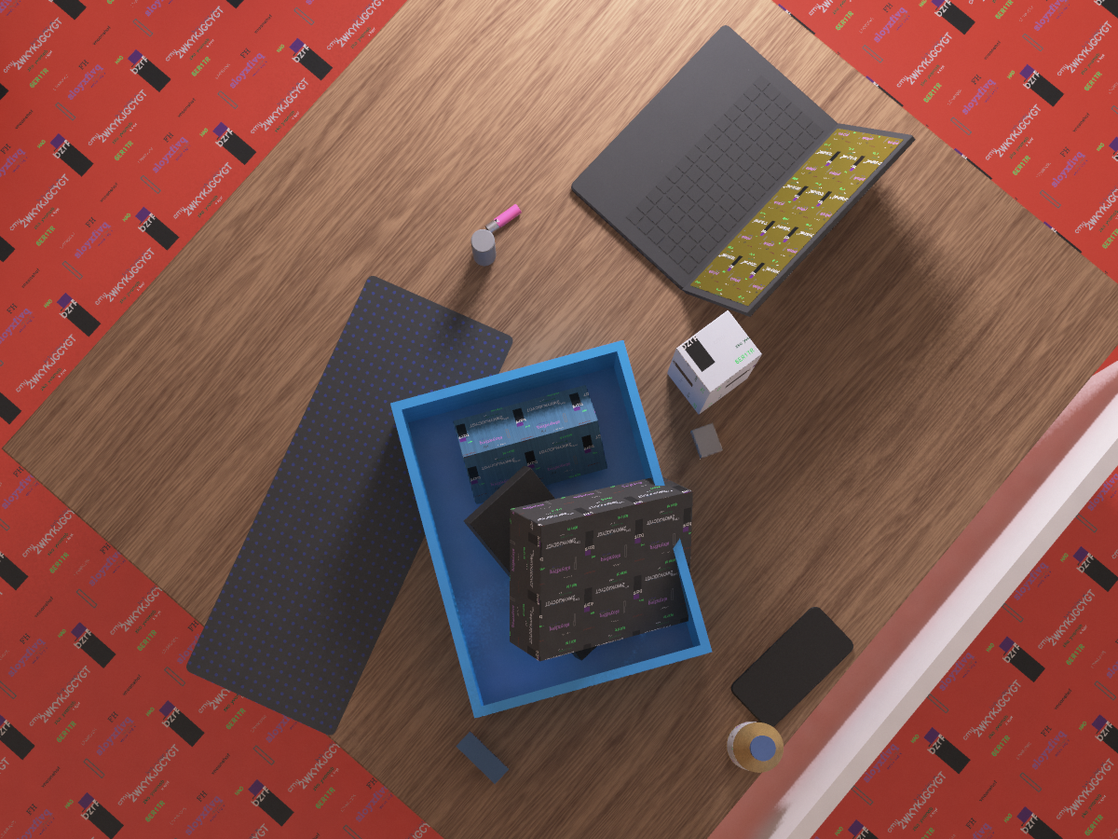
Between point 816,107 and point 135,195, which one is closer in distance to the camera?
point 816,107

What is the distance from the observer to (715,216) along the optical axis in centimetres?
268.0

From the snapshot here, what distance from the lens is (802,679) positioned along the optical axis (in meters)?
2.60

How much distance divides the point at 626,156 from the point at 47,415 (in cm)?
82.5

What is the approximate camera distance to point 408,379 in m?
2.66

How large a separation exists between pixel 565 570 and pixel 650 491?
157mm

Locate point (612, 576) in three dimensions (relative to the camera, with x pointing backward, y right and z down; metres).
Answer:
(-2.469, 0.065, 0.189)

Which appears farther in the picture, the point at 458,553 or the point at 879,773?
the point at 879,773

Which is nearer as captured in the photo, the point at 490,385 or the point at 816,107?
the point at 490,385

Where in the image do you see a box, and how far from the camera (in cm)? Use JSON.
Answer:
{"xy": [597, 567], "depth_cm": 245.2}

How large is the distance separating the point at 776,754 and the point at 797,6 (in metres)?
1.60

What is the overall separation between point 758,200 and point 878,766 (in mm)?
1161

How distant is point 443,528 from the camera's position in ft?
8.63

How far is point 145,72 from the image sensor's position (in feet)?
11.71

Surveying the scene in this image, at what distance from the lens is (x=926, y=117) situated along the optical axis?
356.7 centimetres

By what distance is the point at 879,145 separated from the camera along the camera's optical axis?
2.57m

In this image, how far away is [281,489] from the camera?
2.64m

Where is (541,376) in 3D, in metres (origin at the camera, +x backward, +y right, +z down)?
(-2.576, -0.022, -0.055)

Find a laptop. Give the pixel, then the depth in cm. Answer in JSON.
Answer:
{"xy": [732, 175], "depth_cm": 268.8}
